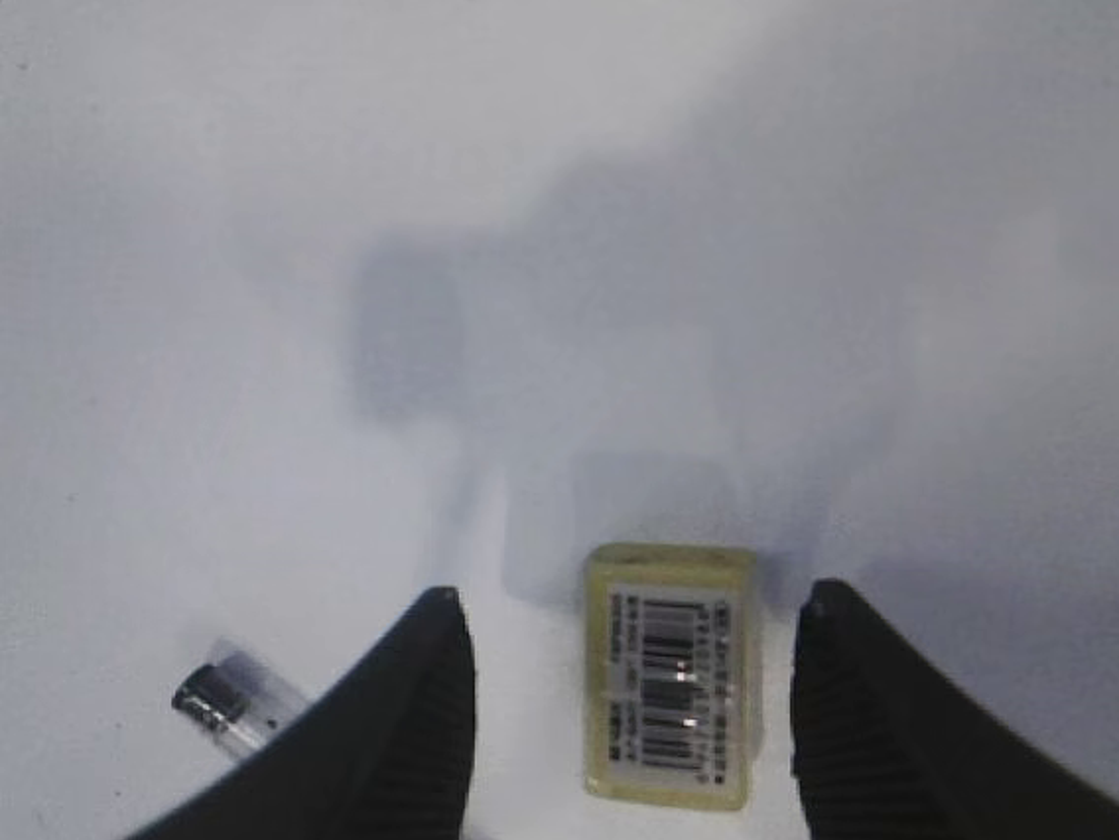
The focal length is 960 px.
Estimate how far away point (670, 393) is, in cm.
13.3
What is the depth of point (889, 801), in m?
0.082
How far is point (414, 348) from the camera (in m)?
0.142
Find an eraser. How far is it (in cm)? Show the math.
Pixel: (674, 675)
Edge pixels: (672, 545), (672, 807)
Size in the image = 807 - 545 = 262 px
Physical size: about 3.3 cm
Depth = focal length * physical size / size in the image = 960 * 3.3 / 262 = 12.1 cm
